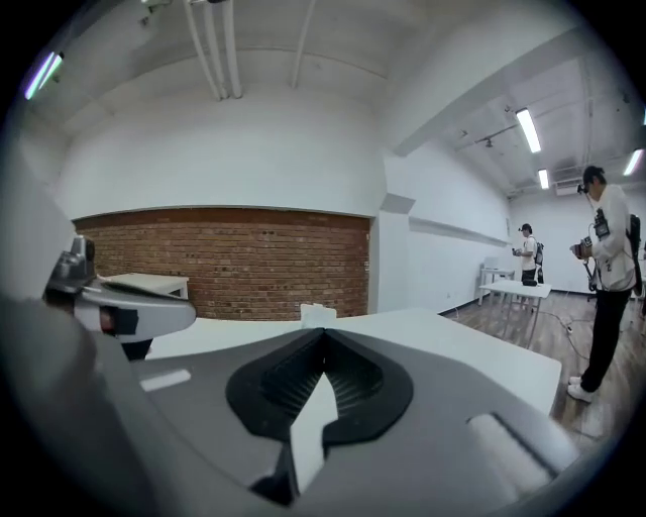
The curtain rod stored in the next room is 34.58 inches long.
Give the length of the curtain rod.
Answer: 34.58 inches
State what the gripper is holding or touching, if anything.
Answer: There is a white, pointed piece between the black fingers, but it isn't clear whether it is a held object or a part of the gripper.
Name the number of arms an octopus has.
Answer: An octopus has eight arms.
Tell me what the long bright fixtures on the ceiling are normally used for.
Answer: They are normally used to light up a room.
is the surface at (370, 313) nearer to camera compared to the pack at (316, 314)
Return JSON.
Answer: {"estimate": false}
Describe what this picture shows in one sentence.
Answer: A fisheye view past a grey and black gripper shows a white table in a white-walled room with a brick section, while two people wearing gear stand on the right.
